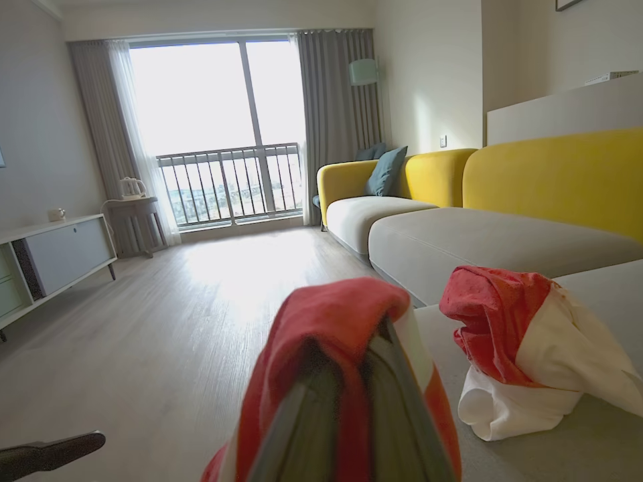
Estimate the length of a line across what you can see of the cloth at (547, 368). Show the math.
Real span ≈ 13.9 cm
Opposite edges: (532, 273), (556, 425)
Apparent span = √((556 - 532)² + (425 - 273)²) = 154 px
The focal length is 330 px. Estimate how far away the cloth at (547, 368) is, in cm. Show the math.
Distance = focal length · real span / apparent span = 330 · 13.9 / 154 = 29.8 cm
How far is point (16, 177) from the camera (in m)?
2.071
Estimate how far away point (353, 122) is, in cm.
375.8
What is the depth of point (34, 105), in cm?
235.8
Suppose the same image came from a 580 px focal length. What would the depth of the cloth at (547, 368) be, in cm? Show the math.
Distance = focal length · real span / apparent span = 580 · 13.9 / 154 = 52.4 cm
